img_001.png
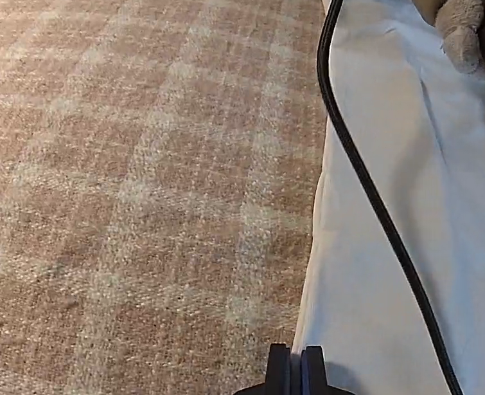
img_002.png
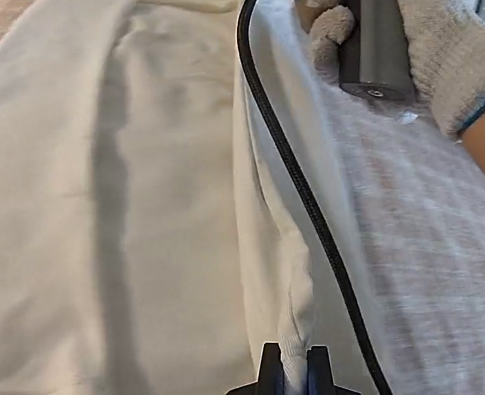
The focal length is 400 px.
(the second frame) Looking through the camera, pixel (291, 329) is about 11.9 cm away.
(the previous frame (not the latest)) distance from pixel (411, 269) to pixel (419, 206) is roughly 3.7 cm
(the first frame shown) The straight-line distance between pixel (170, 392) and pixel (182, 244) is 5.2 cm.
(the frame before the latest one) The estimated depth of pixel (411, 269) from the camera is 15.0 cm.
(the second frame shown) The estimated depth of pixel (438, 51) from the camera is 16.8 cm.
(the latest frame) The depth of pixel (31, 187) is 14.6 cm.
